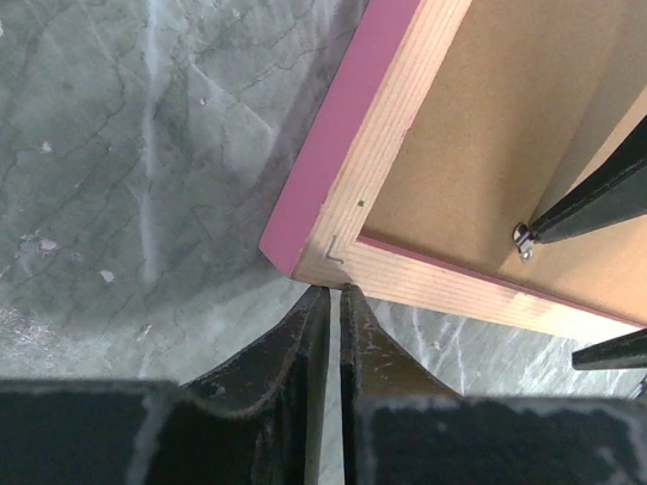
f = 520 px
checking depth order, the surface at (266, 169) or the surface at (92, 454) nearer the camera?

The surface at (92, 454)

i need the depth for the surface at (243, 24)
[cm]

Roughly 12.1 centimetres

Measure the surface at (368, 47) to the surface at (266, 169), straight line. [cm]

Roughly 4.2 centimetres

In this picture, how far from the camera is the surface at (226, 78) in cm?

Roughly 12.5 centimetres

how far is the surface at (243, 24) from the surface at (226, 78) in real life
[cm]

Roughly 1.3 centimetres

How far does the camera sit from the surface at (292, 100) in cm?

Roughly 13.6 centimetres

